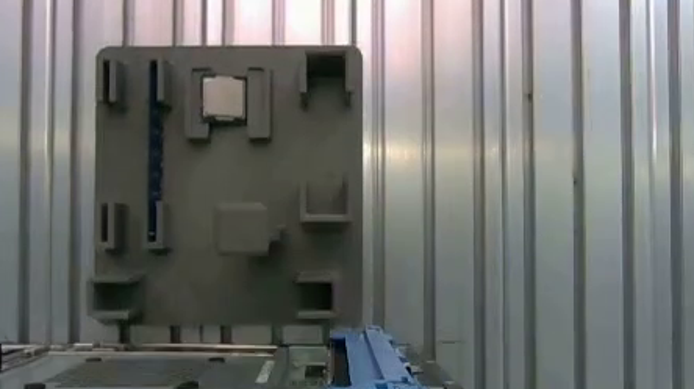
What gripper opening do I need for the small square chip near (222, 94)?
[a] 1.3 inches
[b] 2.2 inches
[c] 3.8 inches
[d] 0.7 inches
a
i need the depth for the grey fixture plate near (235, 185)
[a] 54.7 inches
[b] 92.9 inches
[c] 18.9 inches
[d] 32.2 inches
c
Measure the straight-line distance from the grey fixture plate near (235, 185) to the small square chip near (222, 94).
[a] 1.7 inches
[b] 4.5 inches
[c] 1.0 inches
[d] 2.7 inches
d
